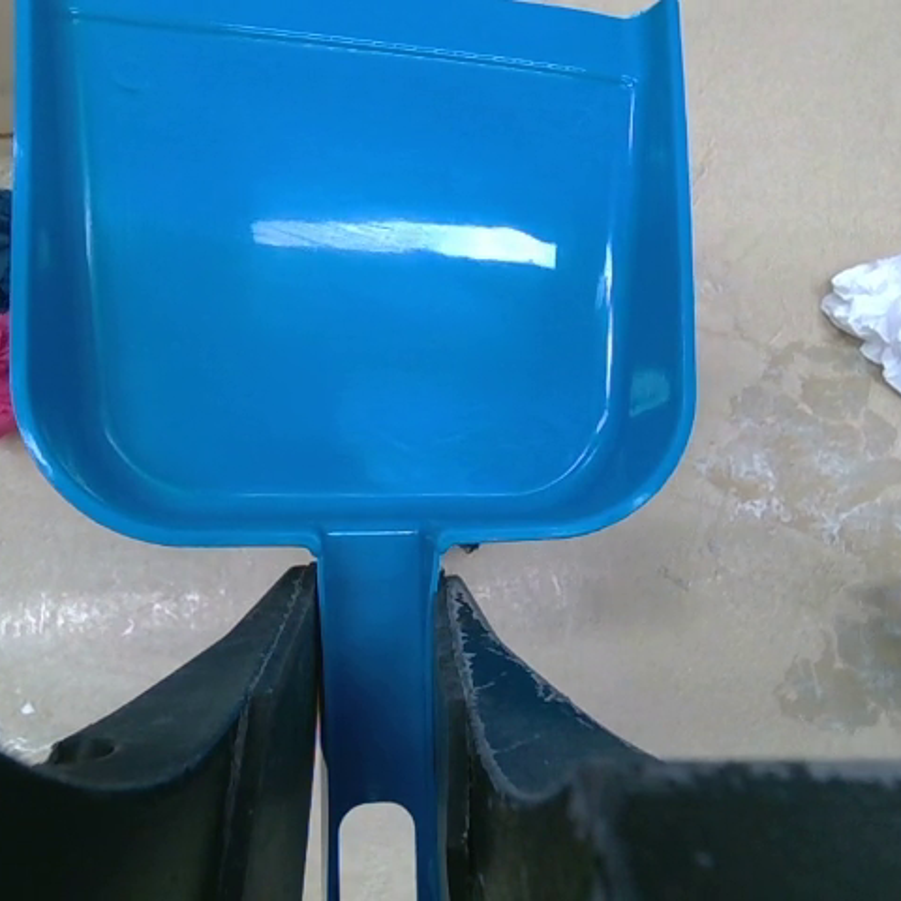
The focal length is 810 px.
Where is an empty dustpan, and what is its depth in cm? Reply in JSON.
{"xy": [363, 282], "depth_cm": 15.3}
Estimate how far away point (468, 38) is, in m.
0.158
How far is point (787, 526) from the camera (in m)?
0.298
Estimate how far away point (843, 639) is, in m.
0.289
